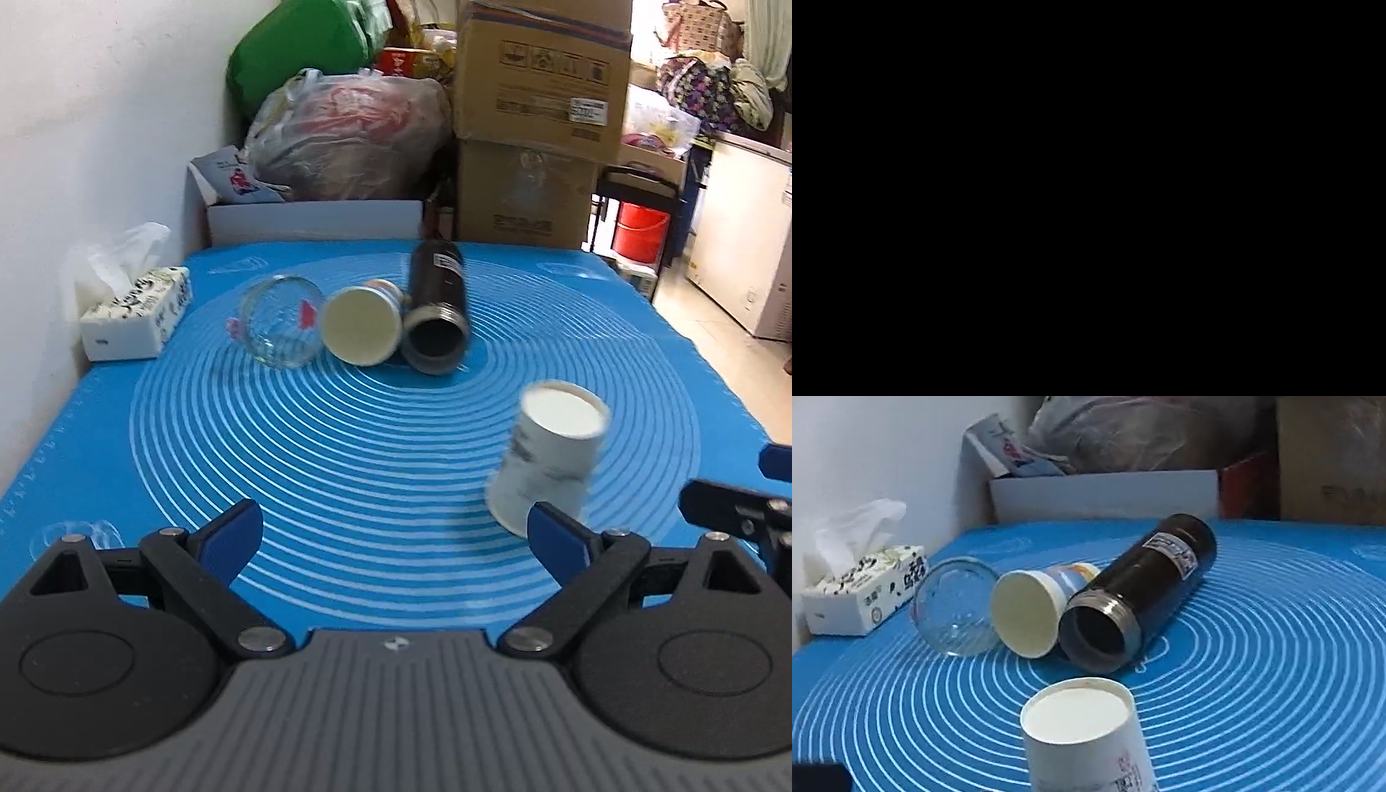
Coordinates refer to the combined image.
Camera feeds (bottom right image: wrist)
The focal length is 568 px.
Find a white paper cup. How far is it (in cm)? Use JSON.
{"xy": [1093, 783], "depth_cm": 24.2}
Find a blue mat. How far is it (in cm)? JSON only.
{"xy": [1337, 672], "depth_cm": 40.0}
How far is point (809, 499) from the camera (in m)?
0.54
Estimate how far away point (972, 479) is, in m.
0.83
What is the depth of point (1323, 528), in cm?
68.1
